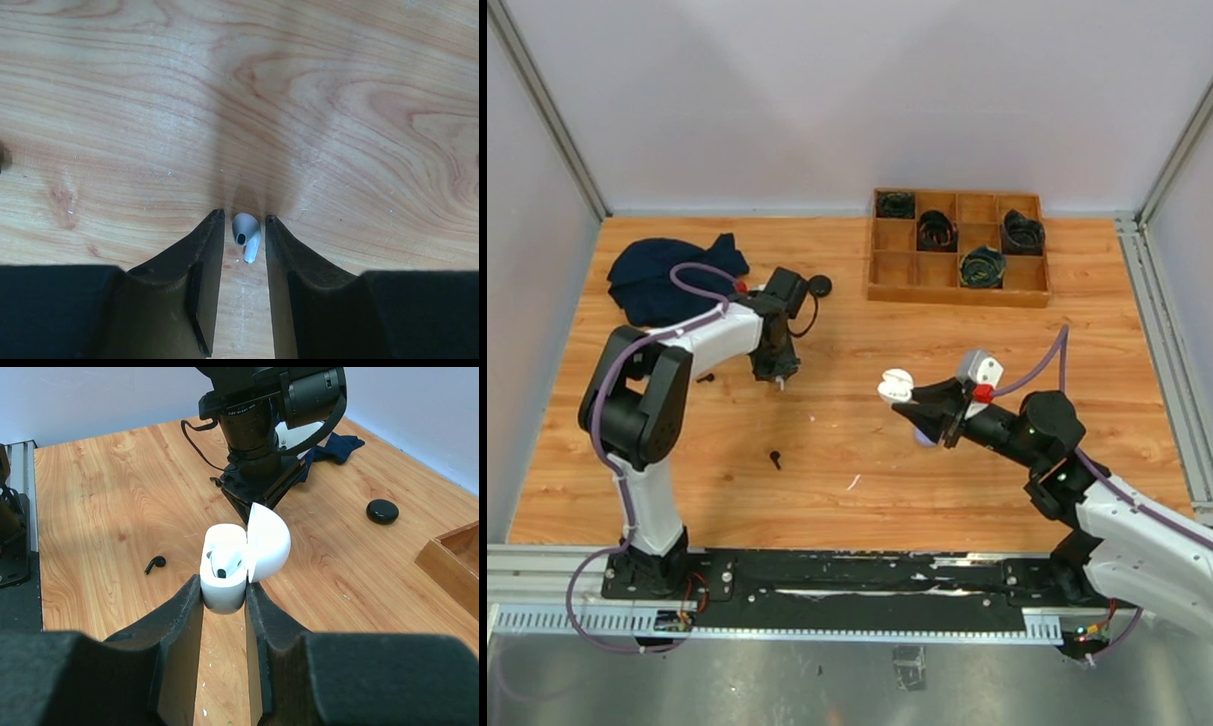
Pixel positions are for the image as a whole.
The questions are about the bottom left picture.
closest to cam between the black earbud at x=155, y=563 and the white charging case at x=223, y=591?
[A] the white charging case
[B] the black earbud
[A] the white charging case
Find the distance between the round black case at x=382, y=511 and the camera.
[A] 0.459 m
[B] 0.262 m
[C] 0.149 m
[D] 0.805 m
[A] 0.459 m
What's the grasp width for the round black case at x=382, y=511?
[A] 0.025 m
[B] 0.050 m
[B] 0.050 m
